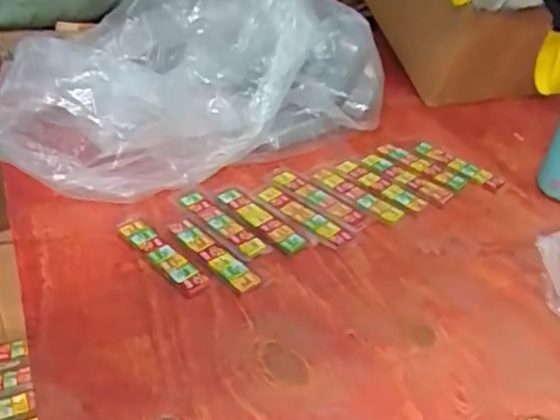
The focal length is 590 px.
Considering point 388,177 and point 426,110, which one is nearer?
point 388,177

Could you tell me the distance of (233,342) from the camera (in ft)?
1.65

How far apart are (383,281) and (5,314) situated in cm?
47.4

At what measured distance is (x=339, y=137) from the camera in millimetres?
795

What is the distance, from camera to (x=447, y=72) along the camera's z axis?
0.87 meters

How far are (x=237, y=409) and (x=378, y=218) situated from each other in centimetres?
28.3

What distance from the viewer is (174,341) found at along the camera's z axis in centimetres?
49.9

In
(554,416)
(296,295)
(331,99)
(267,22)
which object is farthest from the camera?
(331,99)

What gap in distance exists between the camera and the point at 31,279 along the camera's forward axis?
553 millimetres

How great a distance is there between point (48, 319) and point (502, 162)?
2.011 feet

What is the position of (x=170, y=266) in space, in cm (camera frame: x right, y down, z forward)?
(-10.5, 5.4, 55.9)

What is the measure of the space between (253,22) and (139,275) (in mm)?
325

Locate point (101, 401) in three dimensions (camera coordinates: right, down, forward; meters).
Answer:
(-0.138, 0.148, 0.451)

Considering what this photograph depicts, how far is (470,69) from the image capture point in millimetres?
875

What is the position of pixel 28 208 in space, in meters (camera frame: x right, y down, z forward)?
(-0.275, -0.002, 0.638)

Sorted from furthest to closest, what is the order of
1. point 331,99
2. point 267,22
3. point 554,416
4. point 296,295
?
point 331,99 > point 267,22 > point 296,295 > point 554,416

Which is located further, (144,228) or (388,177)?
(388,177)

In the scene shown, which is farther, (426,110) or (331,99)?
(426,110)

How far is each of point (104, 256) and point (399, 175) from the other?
363 millimetres

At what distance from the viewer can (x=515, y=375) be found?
19.61 inches

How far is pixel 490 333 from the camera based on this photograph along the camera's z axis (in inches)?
21.08

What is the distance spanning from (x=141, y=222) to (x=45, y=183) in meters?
0.12

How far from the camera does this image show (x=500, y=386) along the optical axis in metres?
0.49
